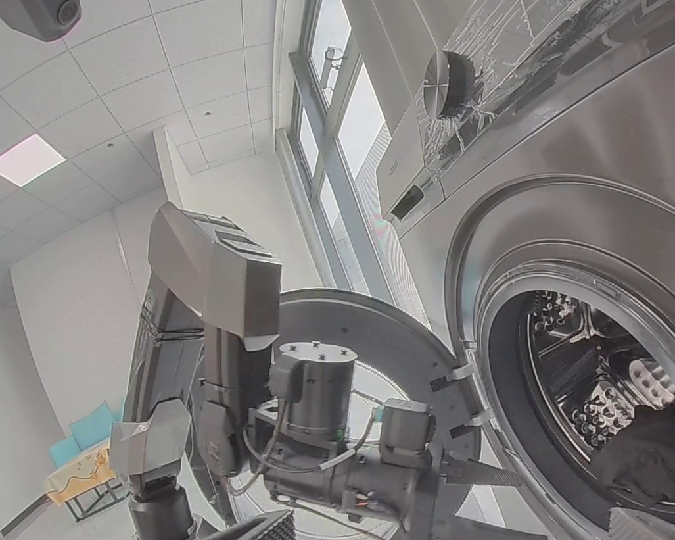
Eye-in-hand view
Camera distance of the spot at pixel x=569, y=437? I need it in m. 0.352m, roughly.
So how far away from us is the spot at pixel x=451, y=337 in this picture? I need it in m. 0.460m from the camera.
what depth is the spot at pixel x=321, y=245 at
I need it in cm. Somewhere near 377.6cm.
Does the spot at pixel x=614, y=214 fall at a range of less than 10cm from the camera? no
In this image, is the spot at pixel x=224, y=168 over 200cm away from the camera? yes
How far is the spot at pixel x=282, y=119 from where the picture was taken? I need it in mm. Depth: 3851mm.
